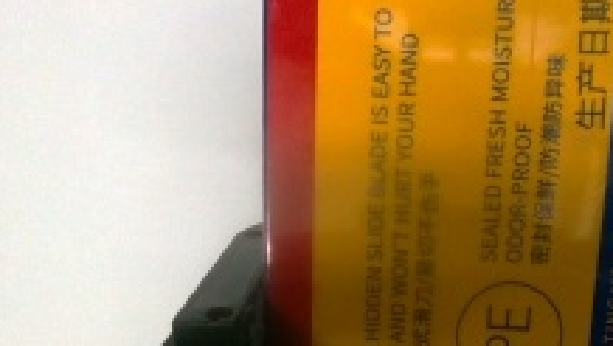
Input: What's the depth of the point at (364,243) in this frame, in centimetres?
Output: 7.8 centimetres
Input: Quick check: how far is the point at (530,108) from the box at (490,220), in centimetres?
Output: 1.4 centimetres
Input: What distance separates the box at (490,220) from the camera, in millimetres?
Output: 74 millimetres
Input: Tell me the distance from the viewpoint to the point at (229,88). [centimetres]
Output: 17.2 centimetres
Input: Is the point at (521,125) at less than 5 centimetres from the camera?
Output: No
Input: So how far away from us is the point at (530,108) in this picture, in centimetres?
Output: 7.2 centimetres
